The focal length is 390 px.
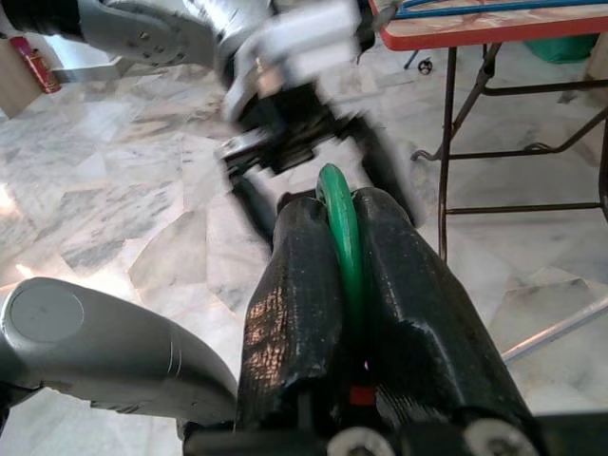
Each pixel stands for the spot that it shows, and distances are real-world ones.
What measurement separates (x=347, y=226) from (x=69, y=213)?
163.7cm

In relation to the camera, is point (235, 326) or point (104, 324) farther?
point (235, 326)

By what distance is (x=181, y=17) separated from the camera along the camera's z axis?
0.879ft

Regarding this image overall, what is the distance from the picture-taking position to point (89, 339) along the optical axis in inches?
12.02

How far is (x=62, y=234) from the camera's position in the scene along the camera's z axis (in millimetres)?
1360

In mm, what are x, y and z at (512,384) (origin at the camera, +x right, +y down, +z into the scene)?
(39, 30, 70)

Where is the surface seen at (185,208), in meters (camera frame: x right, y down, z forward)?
(-0.427, -0.057, 1.376)

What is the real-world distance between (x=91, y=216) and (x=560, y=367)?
151.9cm

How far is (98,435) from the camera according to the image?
879mm

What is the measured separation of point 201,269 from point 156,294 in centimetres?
14.7

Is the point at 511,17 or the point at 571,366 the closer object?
the point at 511,17

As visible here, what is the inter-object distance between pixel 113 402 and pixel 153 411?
5.9cm

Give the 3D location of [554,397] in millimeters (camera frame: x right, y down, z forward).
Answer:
(543, 376, 827)

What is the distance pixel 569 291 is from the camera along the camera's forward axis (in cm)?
98.3

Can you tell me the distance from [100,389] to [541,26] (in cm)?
67.0

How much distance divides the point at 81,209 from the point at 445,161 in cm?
130.3

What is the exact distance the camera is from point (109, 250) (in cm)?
127.3

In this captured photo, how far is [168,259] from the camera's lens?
1213 mm

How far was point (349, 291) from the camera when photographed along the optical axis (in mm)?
66

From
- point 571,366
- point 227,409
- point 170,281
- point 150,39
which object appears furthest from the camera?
point 170,281

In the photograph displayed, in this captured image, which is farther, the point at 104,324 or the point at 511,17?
the point at 511,17

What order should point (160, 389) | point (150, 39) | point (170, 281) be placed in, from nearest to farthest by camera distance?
point (150, 39) → point (160, 389) → point (170, 281)

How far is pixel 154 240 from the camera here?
50.37 inches
